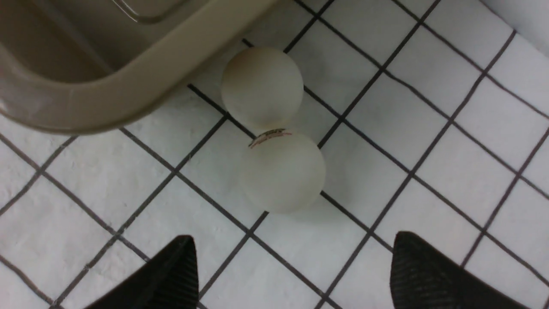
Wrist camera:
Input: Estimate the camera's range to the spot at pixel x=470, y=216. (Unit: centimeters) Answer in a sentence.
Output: The spot at pixel x=470, y=216 lies at roughly 22.2 cm from the camera.
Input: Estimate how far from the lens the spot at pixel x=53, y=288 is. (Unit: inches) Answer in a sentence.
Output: The estimated depth of the spot at pixel x=53, y=288 from the camera is 7.3 in.
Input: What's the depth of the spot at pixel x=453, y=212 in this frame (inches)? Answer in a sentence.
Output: The camera sees the spot at pixel x=453, y=212 at a depth of 8.7 in.
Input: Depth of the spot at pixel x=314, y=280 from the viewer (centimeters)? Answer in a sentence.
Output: Along the camera's viewing axis, the spot at pixel x=314, y=280 is 20.3 cm out.
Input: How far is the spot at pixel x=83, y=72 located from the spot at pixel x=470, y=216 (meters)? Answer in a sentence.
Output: The actual distance between the spot at pixel x=83, y=72 and the spot at pixel x=470, y=216 is close to 0.217 m.
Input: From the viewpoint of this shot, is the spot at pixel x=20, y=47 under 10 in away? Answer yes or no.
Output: yes
